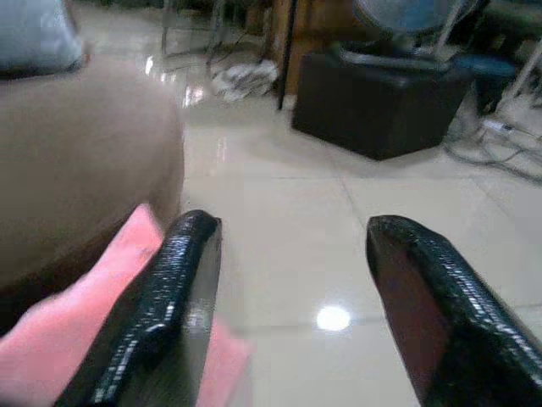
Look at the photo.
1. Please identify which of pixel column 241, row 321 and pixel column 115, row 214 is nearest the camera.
pixel column 115, row 214
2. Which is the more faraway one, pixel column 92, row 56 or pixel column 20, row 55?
pixel column 92, row 56
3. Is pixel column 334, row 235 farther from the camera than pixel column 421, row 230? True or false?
true
